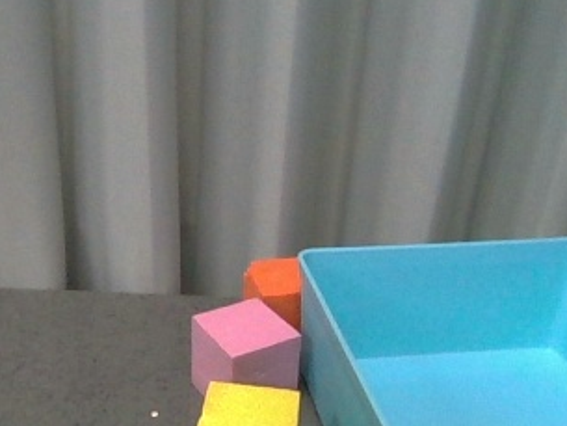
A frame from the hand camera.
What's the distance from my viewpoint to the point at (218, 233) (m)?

0.719 m.

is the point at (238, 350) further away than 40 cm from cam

Yes.

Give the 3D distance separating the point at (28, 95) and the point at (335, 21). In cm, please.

26.7 cm.

